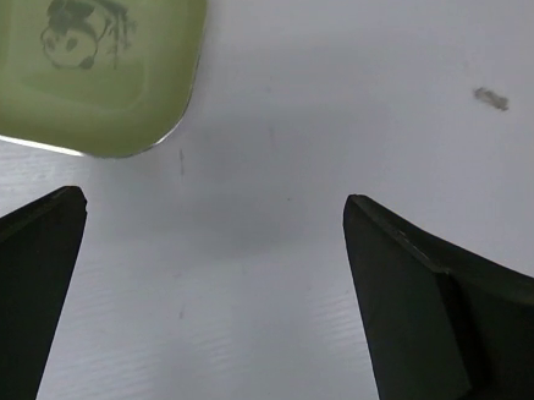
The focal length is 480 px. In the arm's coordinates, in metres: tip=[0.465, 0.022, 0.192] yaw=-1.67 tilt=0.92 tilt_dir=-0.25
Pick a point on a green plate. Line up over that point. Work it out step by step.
Green plate: pixel (69, 36)
Going straight down, the gripper lands at: (173, 178)
Gap right in the picture: about -0.067 m
Gap up in the picture: about 0.090 m
Picture right, in the arm's axes = (cos(yaw), sin(yaw)) = (cos(-1.67), sin(-1.67)) = (-0.099, -0.995)
Picture up, in the arm's axes = (-sin(yaw), cos(yaw)) = (0.995, -0.099)
Move = gap right * picture right + gap up * picture up = -0.067 * (-0.099, -0.995) + 0.090 * (0.995, -0.099) = (0.096, 0.058) m
Goal = tip + move = (0.465, 0.022) + (0.096, 0.058) = (0.561, 0.080) m
Length of the move = sqrt(0.096^2 + 0.058^2) = 0.112 m
Lined up already (within 0.02 m)? 0.112 >= 0.02, so no
